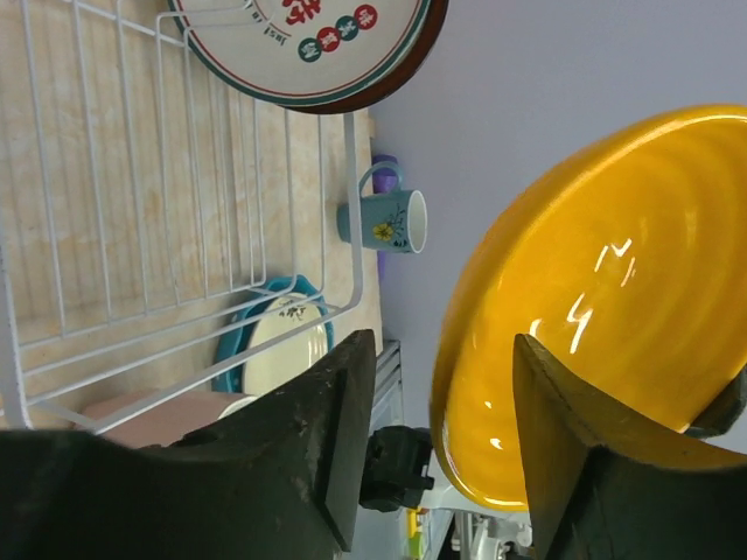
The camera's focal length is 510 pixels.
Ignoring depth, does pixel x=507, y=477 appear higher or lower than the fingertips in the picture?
lower
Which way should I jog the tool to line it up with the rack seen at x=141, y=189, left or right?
left
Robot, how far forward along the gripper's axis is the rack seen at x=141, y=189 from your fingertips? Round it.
approximately 21 cm
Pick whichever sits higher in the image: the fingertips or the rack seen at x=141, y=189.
the rack seen at x=141, y=189
